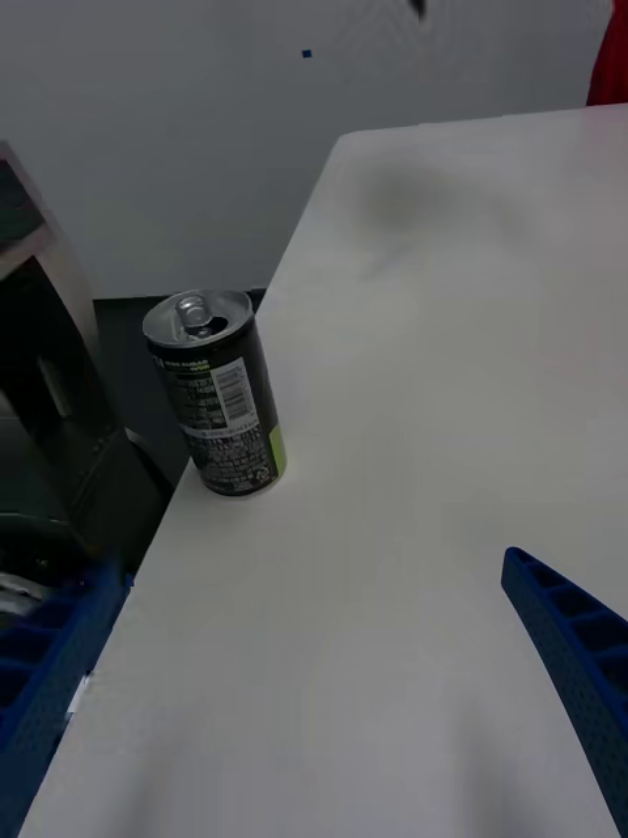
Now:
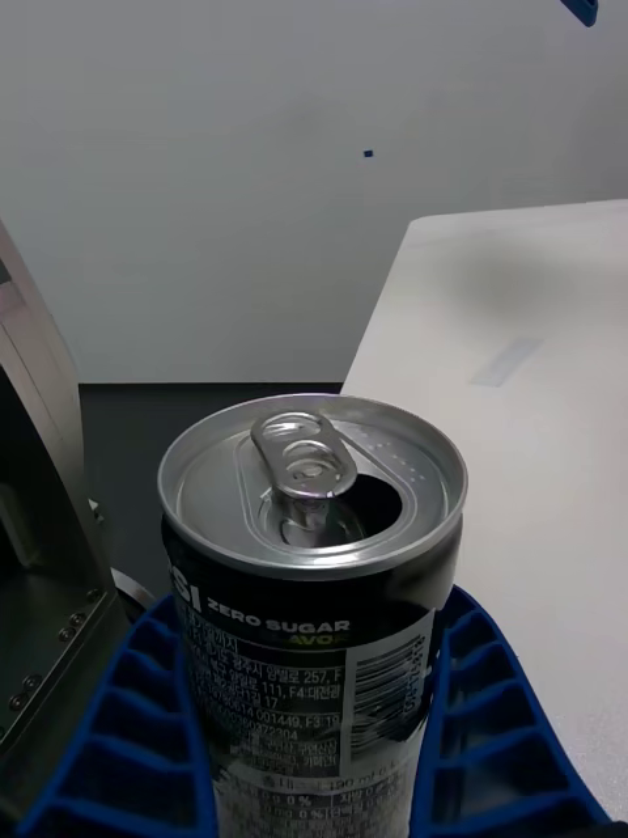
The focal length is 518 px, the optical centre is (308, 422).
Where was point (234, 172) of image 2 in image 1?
[175, 75]
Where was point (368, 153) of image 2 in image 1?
[306, 53]
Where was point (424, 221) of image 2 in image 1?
[349, 138]
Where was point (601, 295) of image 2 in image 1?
[469, 208]
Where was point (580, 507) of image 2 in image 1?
[403, 352]
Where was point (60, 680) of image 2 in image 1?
[98, 478]
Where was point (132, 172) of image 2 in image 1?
[69, 75]
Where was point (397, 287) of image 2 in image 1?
[316, 205]
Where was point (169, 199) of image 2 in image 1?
[111, 105]
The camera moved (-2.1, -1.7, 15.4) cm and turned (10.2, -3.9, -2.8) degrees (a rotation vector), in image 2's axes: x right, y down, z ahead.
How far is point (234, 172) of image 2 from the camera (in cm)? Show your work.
In image 1: (175, 75)
Lens distortion: too large to triangulate
Depth by eye ≈ 134.9 cm
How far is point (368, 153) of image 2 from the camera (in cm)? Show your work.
In image 1: (306, 53)
Lens distortion: too large to triangulate
Depth by eye ≈ 129.6 cm
